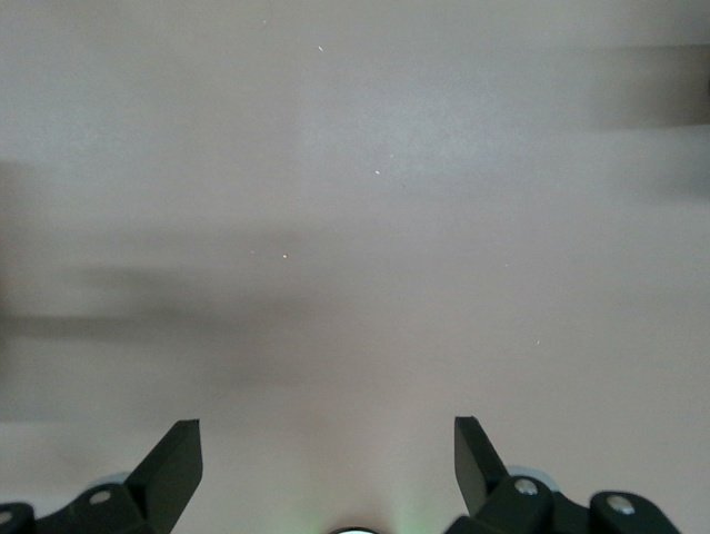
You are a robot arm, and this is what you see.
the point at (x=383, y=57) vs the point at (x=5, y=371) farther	the point at (x=5, y=371)
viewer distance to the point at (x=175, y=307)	24 inches
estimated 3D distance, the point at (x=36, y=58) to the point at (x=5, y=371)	18 inches
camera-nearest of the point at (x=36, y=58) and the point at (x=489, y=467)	the point at (x=489, y=467)
